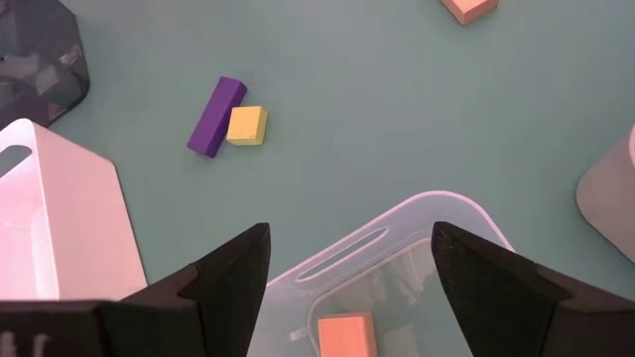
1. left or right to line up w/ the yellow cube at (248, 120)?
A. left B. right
A
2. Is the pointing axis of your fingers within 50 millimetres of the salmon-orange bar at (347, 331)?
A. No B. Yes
A
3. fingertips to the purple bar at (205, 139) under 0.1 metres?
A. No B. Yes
A
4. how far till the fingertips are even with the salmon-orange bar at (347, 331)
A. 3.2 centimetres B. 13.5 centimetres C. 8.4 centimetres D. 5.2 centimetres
D
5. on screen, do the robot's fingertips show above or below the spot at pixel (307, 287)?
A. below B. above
B
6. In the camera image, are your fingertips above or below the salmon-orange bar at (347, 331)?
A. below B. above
B
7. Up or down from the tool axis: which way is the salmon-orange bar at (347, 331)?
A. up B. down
B
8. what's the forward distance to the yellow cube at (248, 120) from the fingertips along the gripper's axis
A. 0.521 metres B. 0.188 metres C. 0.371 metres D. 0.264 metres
B
